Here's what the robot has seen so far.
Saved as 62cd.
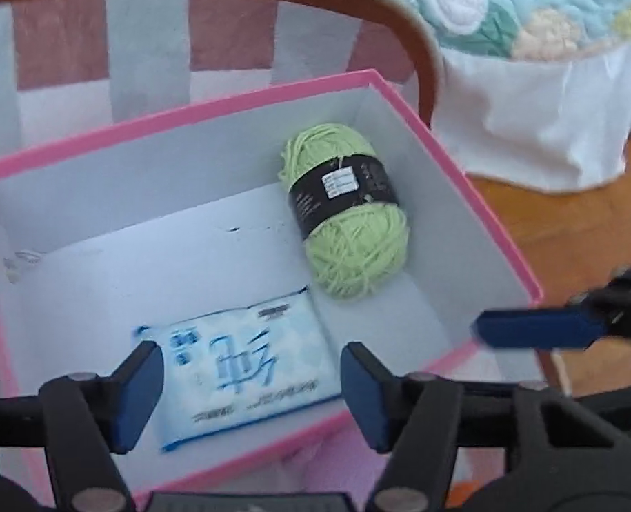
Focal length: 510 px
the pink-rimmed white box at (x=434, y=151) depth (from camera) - 339 millimetres.
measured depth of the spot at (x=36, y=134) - 334 millimetres.
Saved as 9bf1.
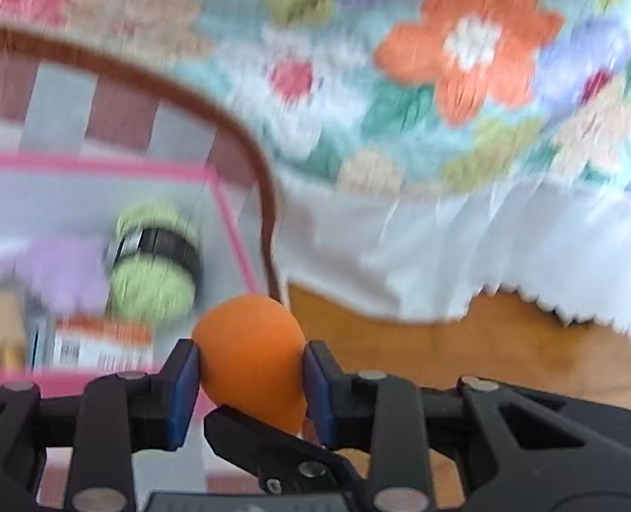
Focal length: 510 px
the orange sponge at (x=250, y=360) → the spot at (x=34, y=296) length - 292 millimetres.
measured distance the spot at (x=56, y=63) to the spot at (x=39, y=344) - 278 millimetres.
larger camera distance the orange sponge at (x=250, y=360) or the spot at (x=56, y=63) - The spot at (x=56, y=63).
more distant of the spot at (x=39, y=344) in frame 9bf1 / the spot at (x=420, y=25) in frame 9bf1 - The spot at (x=420, y=25) in frame 9bf1.
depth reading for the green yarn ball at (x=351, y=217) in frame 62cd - 338 millimetres.
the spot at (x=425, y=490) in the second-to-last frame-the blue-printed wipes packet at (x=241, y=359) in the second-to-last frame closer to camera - The spot at (x=425, y=490) in the second-to-last frame.
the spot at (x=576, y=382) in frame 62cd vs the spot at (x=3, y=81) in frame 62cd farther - The spot at (x=576, y=382) in frame 62cd.
